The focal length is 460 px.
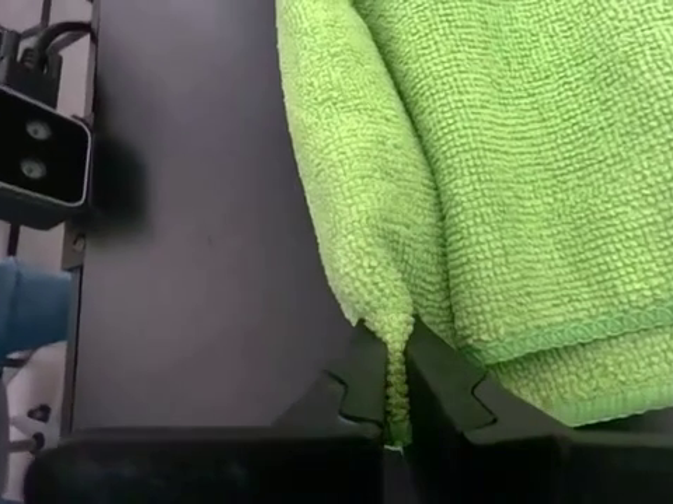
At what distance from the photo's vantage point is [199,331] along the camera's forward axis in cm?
16.3

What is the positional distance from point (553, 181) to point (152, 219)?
152mm

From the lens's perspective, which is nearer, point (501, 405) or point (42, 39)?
point (501, 405)

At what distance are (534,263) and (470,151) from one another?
1.24 inches

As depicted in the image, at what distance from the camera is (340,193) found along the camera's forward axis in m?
0.10

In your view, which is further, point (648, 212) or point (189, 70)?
point (189, 70)

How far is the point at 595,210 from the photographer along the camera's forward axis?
0.11m

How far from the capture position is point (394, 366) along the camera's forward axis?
88 mm

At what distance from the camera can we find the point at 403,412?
0.09 meters

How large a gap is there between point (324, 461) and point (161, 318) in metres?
0.15

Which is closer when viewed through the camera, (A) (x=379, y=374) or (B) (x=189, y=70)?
(A) (x=379, y=374)

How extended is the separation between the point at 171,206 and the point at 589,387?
0.16 meters

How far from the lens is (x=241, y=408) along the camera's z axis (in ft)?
0.48

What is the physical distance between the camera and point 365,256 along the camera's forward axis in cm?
9.8

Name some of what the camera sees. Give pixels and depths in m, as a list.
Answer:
- towel (384, 329): 0.093 m

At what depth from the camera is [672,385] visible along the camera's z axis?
0.09 m

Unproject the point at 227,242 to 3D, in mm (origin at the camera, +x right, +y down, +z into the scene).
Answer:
(-39, -3, 167)

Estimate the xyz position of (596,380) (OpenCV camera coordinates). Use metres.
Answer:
(0.058, 0.029, 0.099)
